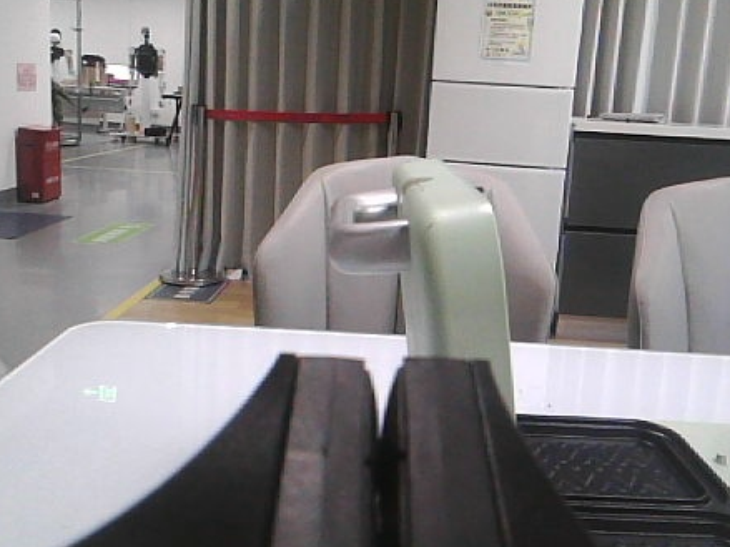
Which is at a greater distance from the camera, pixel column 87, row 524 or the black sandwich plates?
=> pixel column 87, row 524
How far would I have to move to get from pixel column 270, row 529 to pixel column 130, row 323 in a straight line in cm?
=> 89.2 cm
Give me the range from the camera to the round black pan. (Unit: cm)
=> This image doesn't seem to have a round black pan in it.
